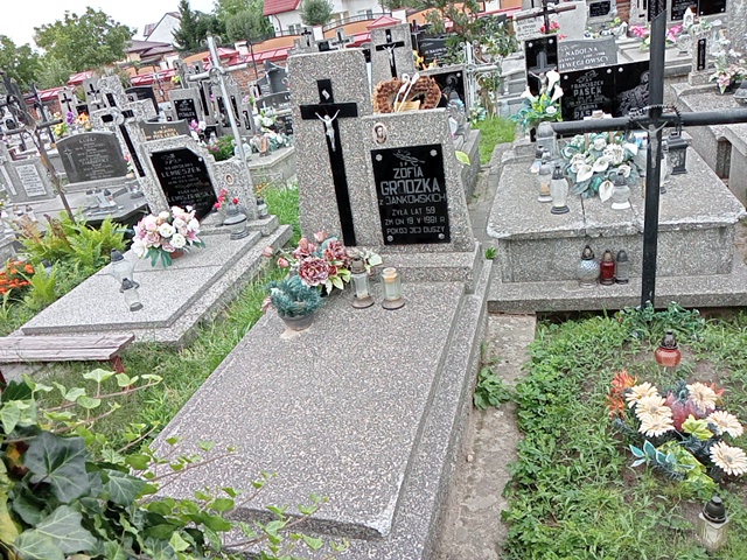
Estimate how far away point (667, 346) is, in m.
2.386
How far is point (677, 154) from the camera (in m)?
3.293
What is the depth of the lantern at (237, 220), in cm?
415.3
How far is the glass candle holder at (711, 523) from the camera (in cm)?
164.8
